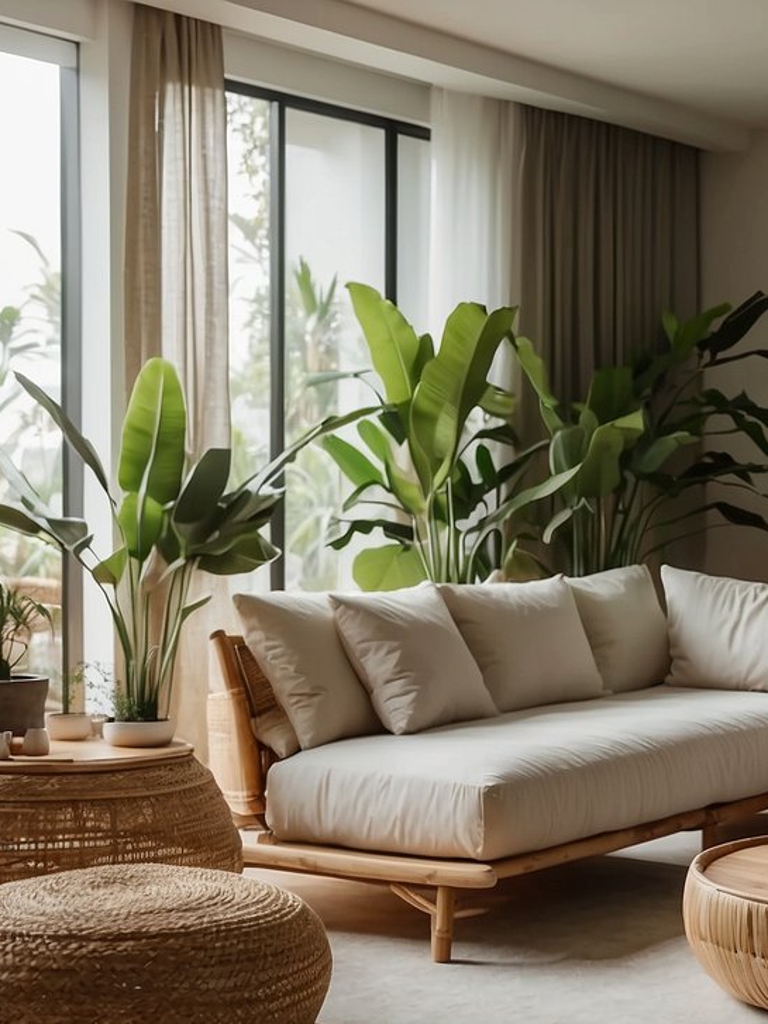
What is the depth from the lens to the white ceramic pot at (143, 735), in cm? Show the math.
Opposite edges: (103, 735), (174, 733)
Real size across the line of sight ≈ 17.7 cm
Size in the image = √((174 - 103)² + (735 - 733)²) = 71 px
Focal length ≈ 1840 px
Depth = focal length × real size / size in the image = 1840 × 17.7 / 71 = 458.7 cm
